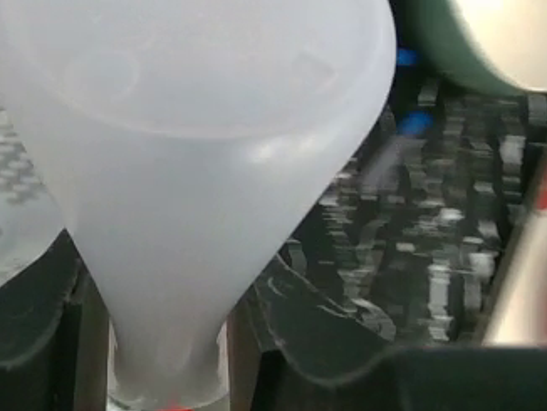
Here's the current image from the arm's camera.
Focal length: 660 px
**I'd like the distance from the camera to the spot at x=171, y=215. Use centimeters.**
Depth: 7.6 centimeters.

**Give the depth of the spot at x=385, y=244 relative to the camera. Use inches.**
It's roughly 19.9 inches from the lens.

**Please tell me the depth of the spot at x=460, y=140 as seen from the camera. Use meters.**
Depth: 0.562 meters.

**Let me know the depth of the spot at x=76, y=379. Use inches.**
I'd estimate 2.9 inches.

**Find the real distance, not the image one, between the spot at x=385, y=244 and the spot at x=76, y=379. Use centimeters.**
roughly 44.6 centimeters

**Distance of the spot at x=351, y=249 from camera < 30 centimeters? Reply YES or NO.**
NO

